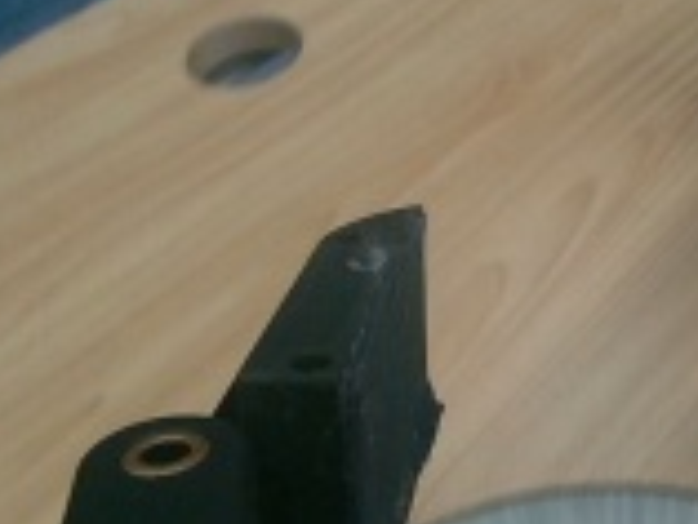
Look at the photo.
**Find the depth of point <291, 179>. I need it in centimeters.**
36.6 cm

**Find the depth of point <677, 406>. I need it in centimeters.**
27.0 cm

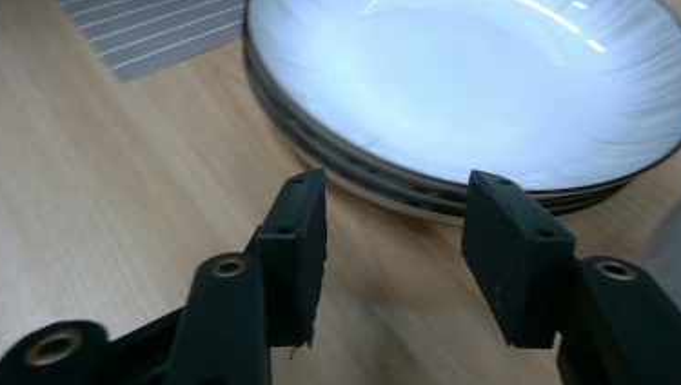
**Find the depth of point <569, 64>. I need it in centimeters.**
19.2 cm

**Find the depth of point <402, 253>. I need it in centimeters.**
14.9 cm

